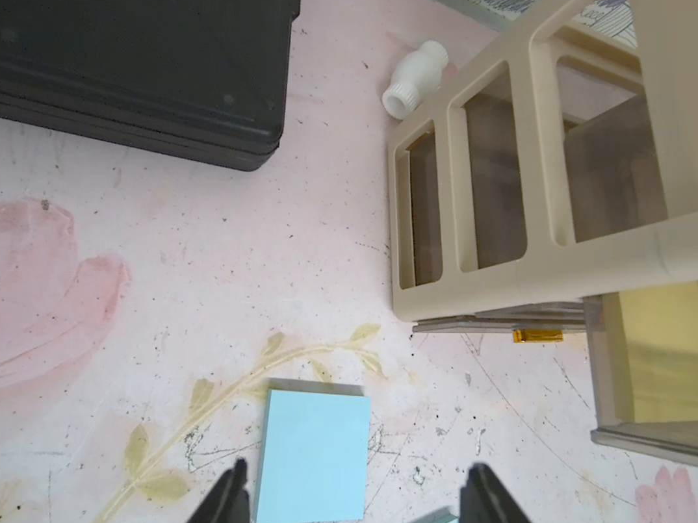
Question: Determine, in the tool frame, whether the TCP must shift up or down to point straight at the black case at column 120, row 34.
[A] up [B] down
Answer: A

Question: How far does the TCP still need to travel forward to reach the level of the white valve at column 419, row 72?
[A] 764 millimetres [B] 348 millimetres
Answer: B

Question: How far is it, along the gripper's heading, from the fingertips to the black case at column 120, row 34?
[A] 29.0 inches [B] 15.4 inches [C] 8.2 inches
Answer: C

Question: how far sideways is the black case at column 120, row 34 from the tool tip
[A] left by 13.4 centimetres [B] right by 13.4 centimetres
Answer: A

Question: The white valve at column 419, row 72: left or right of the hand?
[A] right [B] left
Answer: A

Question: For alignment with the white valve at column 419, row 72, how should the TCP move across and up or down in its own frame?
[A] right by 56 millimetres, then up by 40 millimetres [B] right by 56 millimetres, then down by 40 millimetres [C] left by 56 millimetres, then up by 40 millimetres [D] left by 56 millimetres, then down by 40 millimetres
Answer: A

